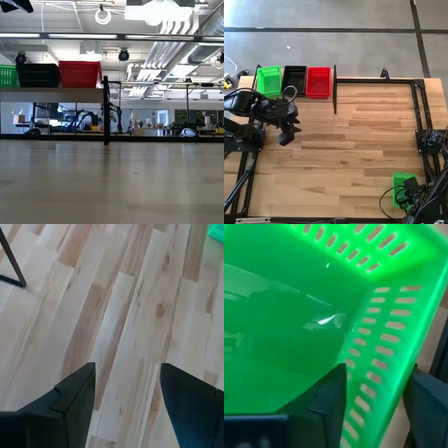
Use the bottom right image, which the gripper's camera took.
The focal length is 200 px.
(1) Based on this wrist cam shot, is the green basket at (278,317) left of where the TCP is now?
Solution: yes
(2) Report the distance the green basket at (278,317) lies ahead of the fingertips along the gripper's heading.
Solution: 0.012 m
